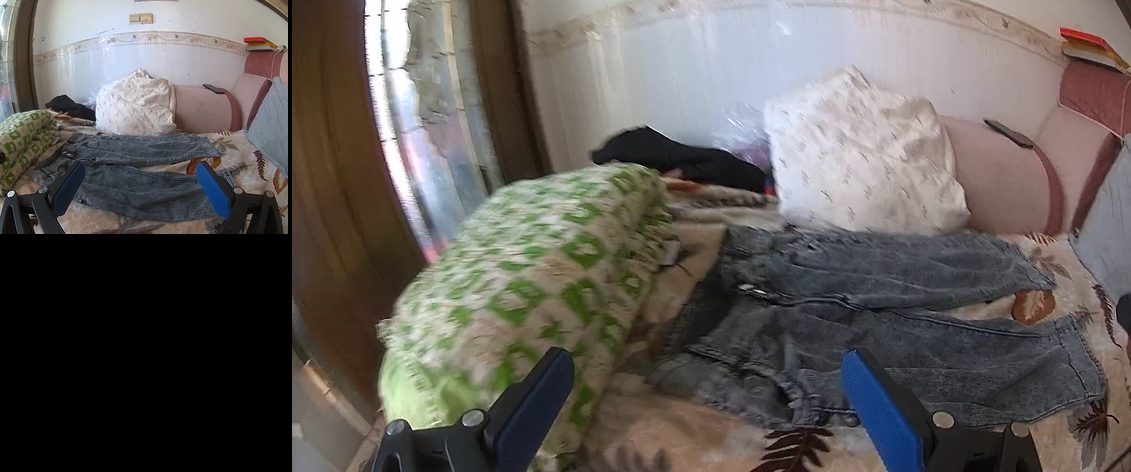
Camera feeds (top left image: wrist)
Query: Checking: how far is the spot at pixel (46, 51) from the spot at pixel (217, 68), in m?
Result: 1.488 m.
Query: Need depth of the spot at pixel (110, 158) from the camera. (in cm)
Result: 42.2 cm.
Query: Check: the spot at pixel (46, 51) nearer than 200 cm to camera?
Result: Yes.
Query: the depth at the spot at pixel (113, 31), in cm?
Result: 82.1 cm.
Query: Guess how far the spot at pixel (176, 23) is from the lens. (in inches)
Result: 29.8 in.
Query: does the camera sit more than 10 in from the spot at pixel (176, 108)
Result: Yes.
